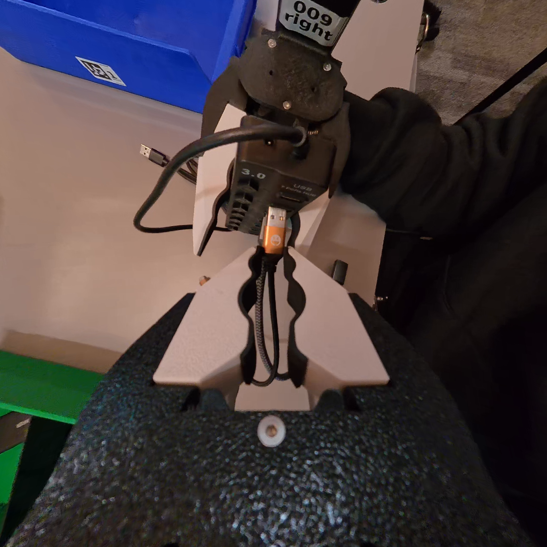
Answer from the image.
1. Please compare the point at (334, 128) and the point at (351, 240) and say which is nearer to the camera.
point at (334, 128)
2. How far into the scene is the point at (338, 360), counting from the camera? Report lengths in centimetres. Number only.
6.9
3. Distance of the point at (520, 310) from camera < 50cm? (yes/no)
yes
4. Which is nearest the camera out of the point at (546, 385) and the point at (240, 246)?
point at (546, 385)
